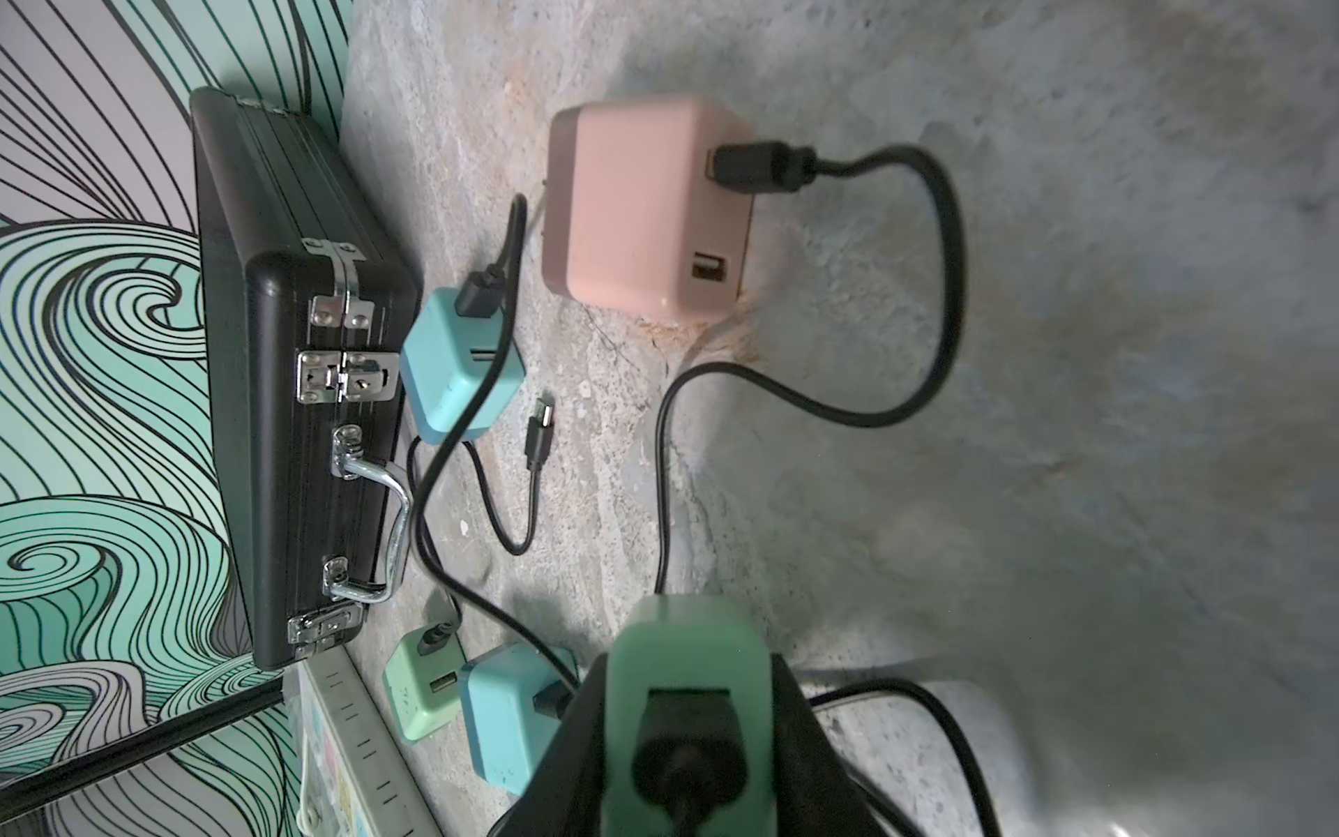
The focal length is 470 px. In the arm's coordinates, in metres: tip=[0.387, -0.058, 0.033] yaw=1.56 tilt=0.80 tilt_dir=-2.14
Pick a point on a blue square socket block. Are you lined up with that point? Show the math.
Blue square socket block: pixel (448, 350)
Spot straight below the gripper: (766, 621)
Gap right in the picture: about -0.113 m
Gap up in the picture: about 0.066 m
Picture right, in the arm's axes = (cos(yaw), sin(yaw)) = (cos(1.56), sin(1.56)) = (0.011, 1.000)
Picture up, in the arm's axes = (-sin(yaw), cos(yaw)) = (-1.000, 0.011)
Move = gap right * picture right + gap up * picture up = -0.113 * (0.011, 1.000) + 0.066 * (-1.000, 0.011) = (-0.067, -0.112) m
Goal = tip + move = (0.387, -0.058) + (-0.067, -0.112) = (0.320, -0.170) m
Distance to move = sqrt((-0.067)^2 + (-0.112)^2) = 0.131 m
Lined up (within 0.02 m)? 0.131 >= 0.02, so no
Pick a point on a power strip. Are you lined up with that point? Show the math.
Power strip: pixel (356, 762)
Spot straight below the gripper: (766, 621)
Gap right in the picture: about -0.316 m
Gap up in the picture: about -0.196 m
Picture right, in the arm's axes = (cos(yaw), sin(yaw)) = (cos(1.56), sin(1.56)) = (0.011, 1.000)
Picture up, in the arm's axes = (-sin(yaw), cos(yaw)) = (-1.000, 0.011)
Move = gap right * picture right + gap up * picture up = -0.316 * (0.011, 1.000) + (-0.196) * (-1.000, 0.011) = (0.193, -0.318) m
Goal = tip + move = (0.387, -0.058) + (0.193, -0.318) = (0.580, -0.376) m
Distance to move = sqrt(0.193^2 + (-0.318)^2) = 0.372 m
Lined up (within 0.02 m)? 0.372 >= 0.02, so no
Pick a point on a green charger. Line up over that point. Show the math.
Green charger: pixel (425, 664)
Spot straight below the gripper: (766, 621)
Gap right in the picture: about -0.183 m
Gap up in the picture: about -0.077 m
Picture right, in the arm's axes = (cos(yaw), sin(yaw)) = (cos(1.56), sin(1.56)) = (0.011, 1.000)
Picture up, in the arm's axes = (-sin(yaw), cos(yaw)) = (-1.000, 0.011)
Move = gap right * picture right + gap up * picture up = -0.183 * (0.011, 1.000) + (-0.077) * (-1.000, 0.011) = (0.075, -0.184) m
Goal = tip + move = (0.387, -0.058) + (0.075, -0.184) = (0.462, -0.242) m
Distance to move = sqrt(0.075^2 + (-0.184)^2) = 0.199 m
Lined up before moving (within 0.02 m)? 0.199 >= 0.02, so no
